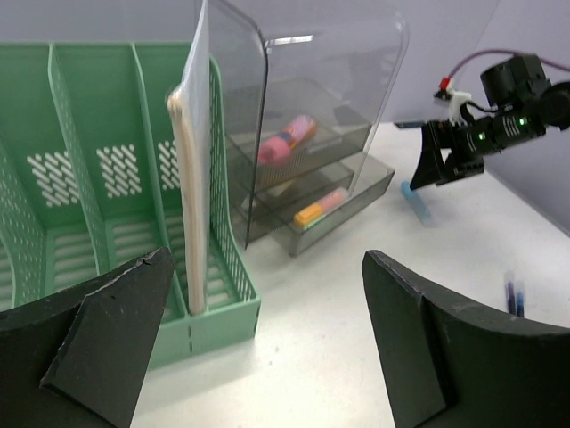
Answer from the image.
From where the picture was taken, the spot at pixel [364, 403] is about 412mm away.
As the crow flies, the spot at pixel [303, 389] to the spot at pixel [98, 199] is 387mm.
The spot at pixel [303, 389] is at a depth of 414mm.
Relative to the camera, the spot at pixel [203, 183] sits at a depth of 285mm.
